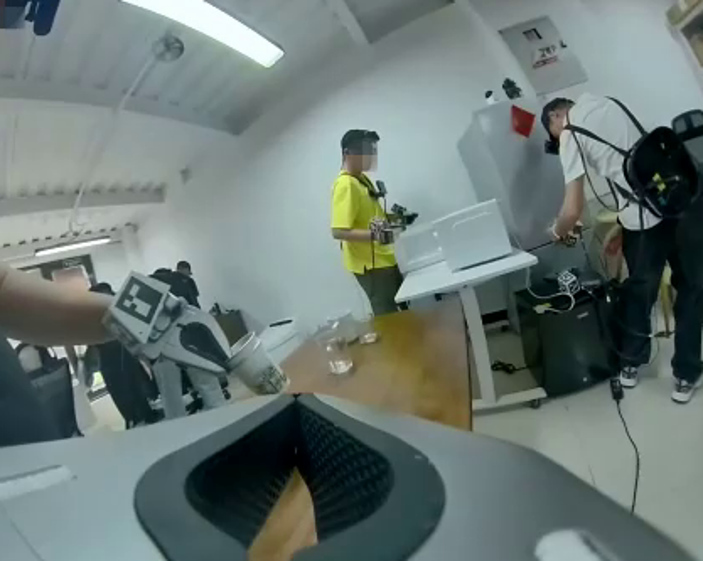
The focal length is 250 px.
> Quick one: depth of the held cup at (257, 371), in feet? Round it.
about 1 foot
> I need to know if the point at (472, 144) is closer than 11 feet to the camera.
yes
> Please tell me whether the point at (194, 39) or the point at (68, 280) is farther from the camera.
the point at (68, 280)
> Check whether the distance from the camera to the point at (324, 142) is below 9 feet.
yes
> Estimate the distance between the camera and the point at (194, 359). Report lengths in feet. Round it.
about 1 foot
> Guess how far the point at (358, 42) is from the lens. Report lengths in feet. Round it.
about 6 feet
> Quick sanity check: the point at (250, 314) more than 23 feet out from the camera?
no
